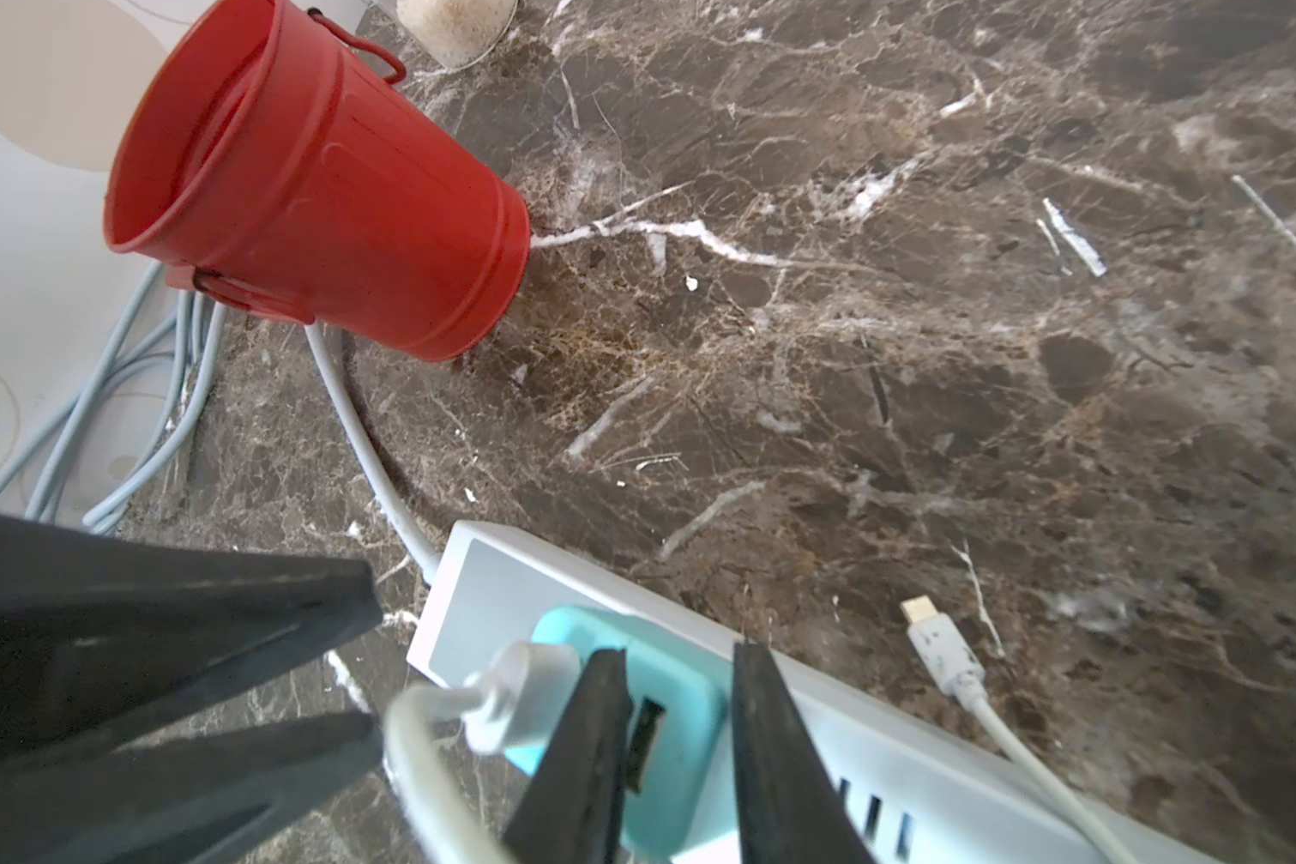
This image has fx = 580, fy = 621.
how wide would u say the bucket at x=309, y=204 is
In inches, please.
about 3.5 inches
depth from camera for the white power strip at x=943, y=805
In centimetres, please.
about 11.1 centimetres
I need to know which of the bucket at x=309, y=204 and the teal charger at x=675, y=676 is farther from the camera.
the bucket
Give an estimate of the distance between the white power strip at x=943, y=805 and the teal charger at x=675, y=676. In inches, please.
about 2.4 inches
